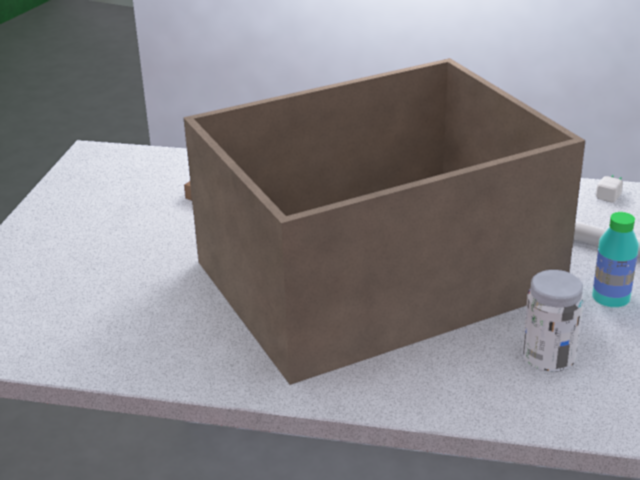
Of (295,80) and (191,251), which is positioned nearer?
(191,251)

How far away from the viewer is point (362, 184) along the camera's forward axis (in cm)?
150.2

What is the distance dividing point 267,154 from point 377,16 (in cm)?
61.8

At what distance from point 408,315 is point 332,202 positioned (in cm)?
29.3

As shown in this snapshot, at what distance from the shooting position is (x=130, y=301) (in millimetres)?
1372

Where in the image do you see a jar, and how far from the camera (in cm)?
(553, 320), 118.2 cm

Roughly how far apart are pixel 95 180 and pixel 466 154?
0.591 m

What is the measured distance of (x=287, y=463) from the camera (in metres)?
2.430

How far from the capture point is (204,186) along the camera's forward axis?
1.326m

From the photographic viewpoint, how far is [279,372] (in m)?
1.239

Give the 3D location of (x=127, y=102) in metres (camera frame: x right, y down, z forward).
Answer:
(-0.772, -0.551, 4.195)

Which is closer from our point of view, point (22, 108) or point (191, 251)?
point (191, 251)

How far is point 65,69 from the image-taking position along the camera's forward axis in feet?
14.785

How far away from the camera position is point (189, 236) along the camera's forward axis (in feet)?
4.946

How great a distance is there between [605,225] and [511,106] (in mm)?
269

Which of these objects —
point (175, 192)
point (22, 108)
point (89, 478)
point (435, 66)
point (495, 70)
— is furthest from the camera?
point (22, 108)

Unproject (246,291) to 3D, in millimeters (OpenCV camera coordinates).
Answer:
(-90, 63, 1278)

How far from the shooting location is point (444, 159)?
154.7 centimetres
